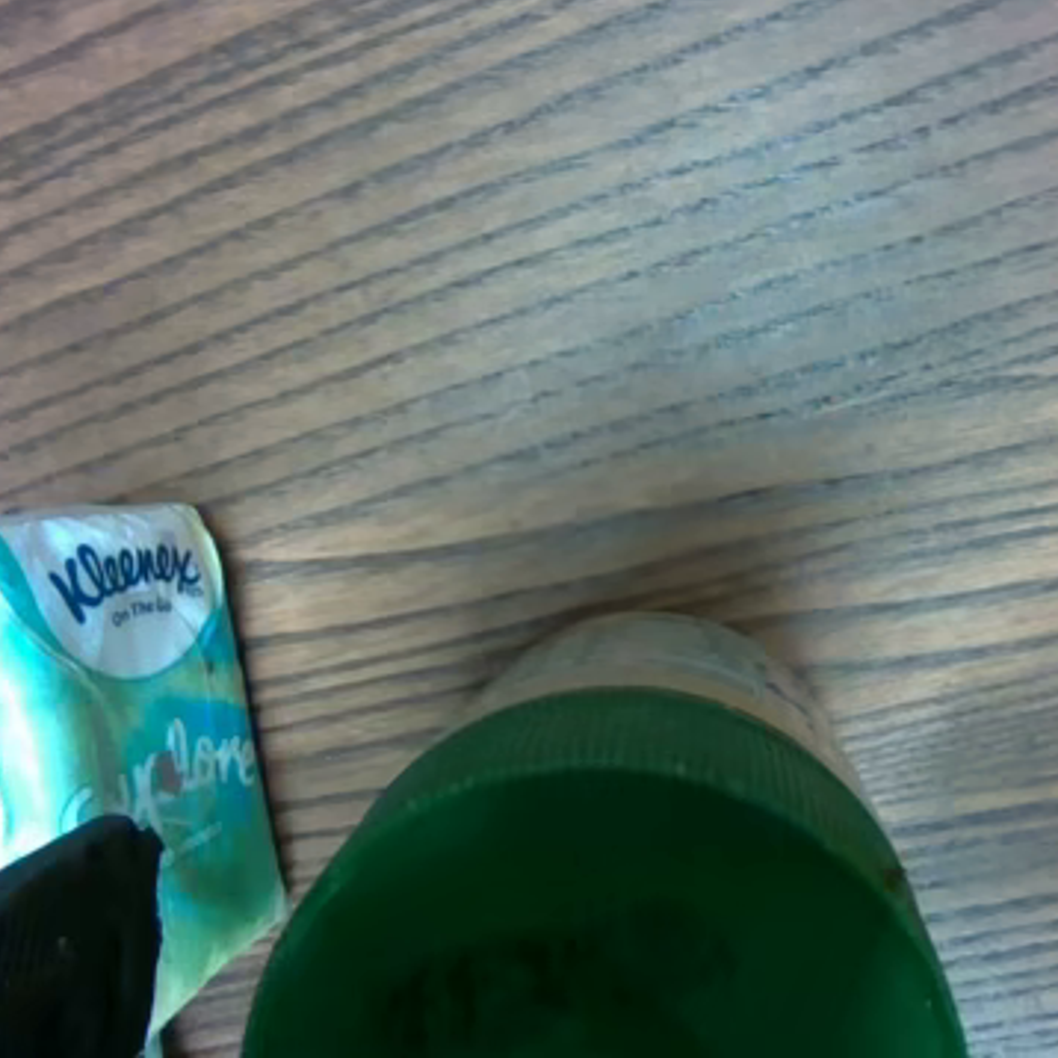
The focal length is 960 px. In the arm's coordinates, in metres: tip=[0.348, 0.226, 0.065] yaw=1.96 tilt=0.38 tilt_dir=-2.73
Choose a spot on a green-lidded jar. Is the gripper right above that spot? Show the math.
Green-lidded jar: pixel (607, 891)
Going straight down, the gripper lands at: (660, 873)
Offset right in the picture ≈ -0.004 m
Offset up in the picture ≈ 0.005 m
Picture right, in the arm's axes = (cos(yaw), sin(yaw)) = (cos(1.96), sin(1.96)) = (-0.379, 0.925)
Picture up, in the arm's axes = (-sin(yaw), cos(yaw)) = (-0.925, -0.379)
Move = offset right × picture right + offset up × picture up = -0.004 × (-0.379, 0.925) + 0.005 × (-0.925, -0.379) = (-0.003, -0.006) m
New position = tip + move = (0.348, 0.226) + (-0.003, -0.006) = (0.345, 0.220) m
Distance to move = √((-0.003)² + (-0.006)²) = 0.007 m
Lined up (within 0.02 m)? 0.007 < 0.02, so yes
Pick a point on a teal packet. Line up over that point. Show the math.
Teal packet: pixel (31, 639)
Going straight down, the gripper lands at: (660, 873)
Offset right in the picture ≈ -0.082 m
Offset up in the picture ≈ 0.018 m
Picture right, in the arm's axes = (cos(yaw), sin(yaw)) = (cos(1.96), sin(1.96)) = (-0.379, 0.925)
Picture up, in the arm's axes = (-sin(yaw), cos(yaw)) = (-0.925, -0.379)
Move = offset right × picture right + offset up × picture up = -0.082 × (-0.379, 0.925) + 0.018 × (-0.925, -0.379) = (0.014, -0.083) m
New position = tip + move = (0.348, 0.226) + (0.014, -0.083) = (0.362, 0.143) m
Distance to move = √(0.014² + (-0.083)²) = 0.084 m
Lined up to begin with (within 0.02 m)? 0.084 ≥ 0.02, so no
